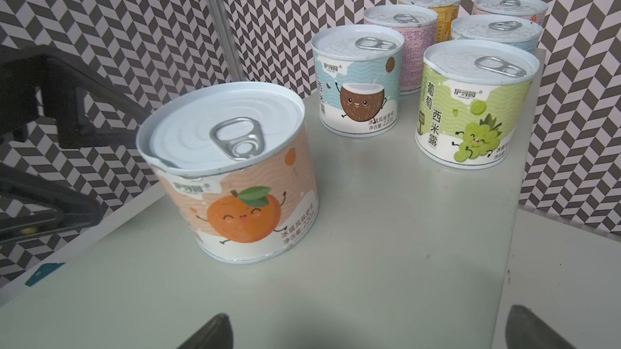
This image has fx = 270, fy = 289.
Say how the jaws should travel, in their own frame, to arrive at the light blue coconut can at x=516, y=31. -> right by 0.135 metres, up by 0.085 metres, forward by 0.179 metres
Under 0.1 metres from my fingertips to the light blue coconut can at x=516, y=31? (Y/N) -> N
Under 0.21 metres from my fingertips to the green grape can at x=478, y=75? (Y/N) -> Y
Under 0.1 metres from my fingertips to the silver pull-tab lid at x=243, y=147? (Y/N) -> Y
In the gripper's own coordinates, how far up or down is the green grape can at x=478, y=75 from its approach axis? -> up by 0.064 metres
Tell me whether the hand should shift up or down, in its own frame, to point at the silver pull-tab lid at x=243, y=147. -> up
